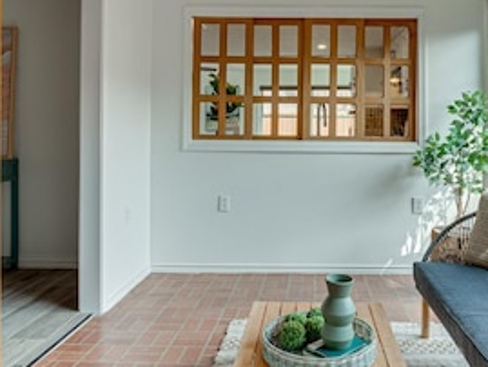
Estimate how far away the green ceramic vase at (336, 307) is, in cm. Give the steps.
Endpoints: (338, 273), (338, 351)
Actual size: about 27.4 cm
Apparent size = 351 - 273 = 78 px
Focal length: about 470 px
Depth = focal length * actual size / apparent size = 470 * 27.4 / 78 = 165.1 cm
